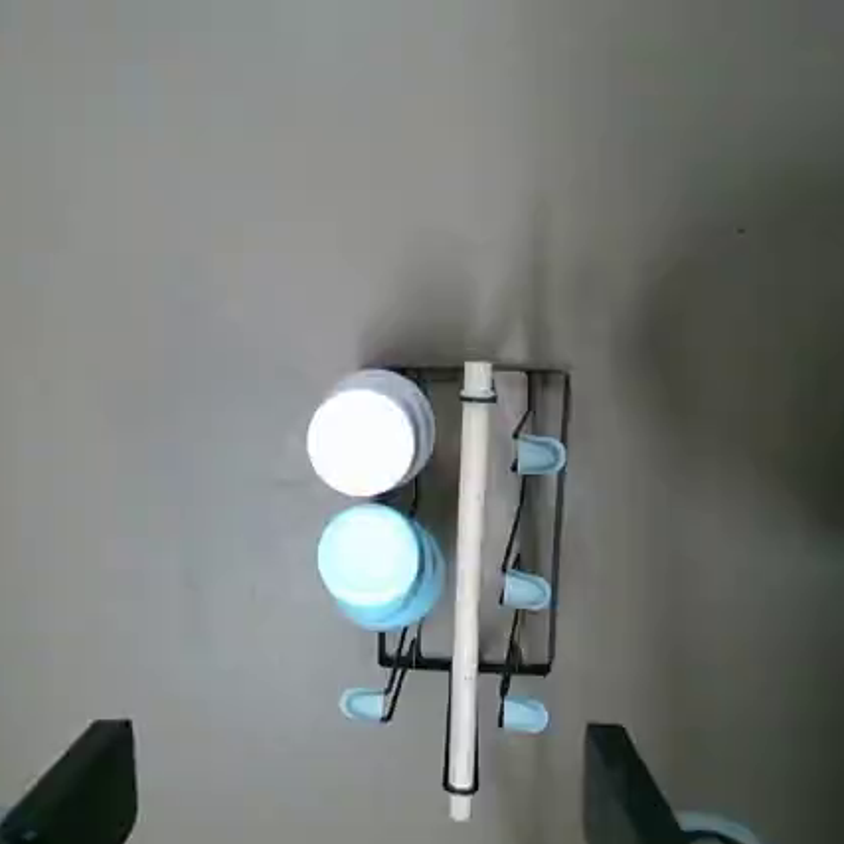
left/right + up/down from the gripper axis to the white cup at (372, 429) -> Shift 1.3 centimetres left and 4.8 centimetres up.
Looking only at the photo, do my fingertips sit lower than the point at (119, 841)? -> No.
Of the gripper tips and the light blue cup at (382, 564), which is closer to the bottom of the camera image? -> The gripper tips are closer to the bottom edge than the light blue cup at (382, 564).
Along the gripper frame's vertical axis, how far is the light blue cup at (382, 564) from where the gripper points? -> It's 2.6 centimetres down in the gripper's frame.
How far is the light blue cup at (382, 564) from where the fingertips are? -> Something like 26.3 centimetres.
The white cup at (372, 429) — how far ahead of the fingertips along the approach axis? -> That'd be 25.4 centimetres.
